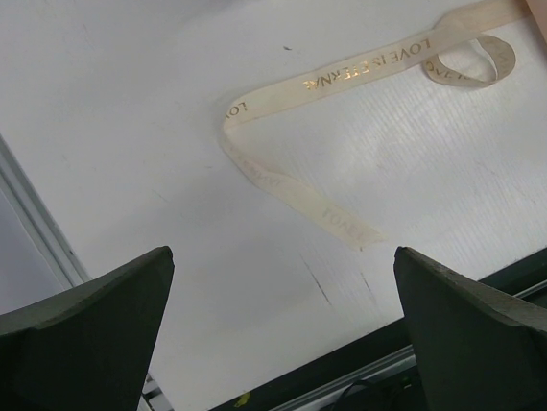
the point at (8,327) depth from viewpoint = 72 mm
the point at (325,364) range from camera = 376 mm
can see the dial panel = no
